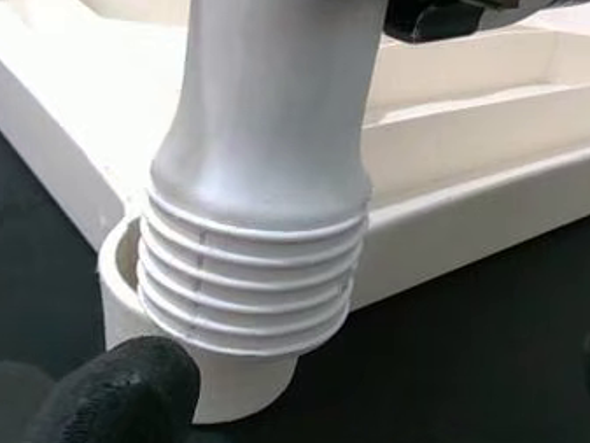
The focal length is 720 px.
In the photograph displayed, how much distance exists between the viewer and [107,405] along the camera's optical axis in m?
0.077

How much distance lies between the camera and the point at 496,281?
0.837ft

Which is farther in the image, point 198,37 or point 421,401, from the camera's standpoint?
point 421,401

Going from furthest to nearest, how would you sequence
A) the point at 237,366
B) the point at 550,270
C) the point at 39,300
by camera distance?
the point at 550,270, the point at 39,300, the point at 237,366

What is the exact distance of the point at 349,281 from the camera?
0.165m

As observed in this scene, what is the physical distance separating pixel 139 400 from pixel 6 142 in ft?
0.776

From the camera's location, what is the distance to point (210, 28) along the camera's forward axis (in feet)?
0.438

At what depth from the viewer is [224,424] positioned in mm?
181

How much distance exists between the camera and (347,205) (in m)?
0.150

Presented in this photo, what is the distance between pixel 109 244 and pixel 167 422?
3.67 inches

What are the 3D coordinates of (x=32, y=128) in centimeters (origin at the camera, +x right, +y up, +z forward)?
(-9.1, 3.2, 25.9)

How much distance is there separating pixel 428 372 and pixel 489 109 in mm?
115

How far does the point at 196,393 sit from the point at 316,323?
0.063m

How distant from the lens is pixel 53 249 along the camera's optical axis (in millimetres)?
239

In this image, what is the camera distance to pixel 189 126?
5.67 inches

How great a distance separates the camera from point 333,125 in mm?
141

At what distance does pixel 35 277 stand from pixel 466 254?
14.2 cm

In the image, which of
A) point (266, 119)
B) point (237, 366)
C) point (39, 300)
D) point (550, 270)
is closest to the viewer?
point (266, 119)

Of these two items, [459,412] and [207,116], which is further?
[459,412]

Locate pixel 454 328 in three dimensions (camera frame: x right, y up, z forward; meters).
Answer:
(0.052, -0.035, 0.228)

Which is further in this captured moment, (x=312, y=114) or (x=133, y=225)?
(x=133, y=225)

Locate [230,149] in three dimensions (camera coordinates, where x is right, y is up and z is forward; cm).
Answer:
(-1.2, 1.3, 14.0)
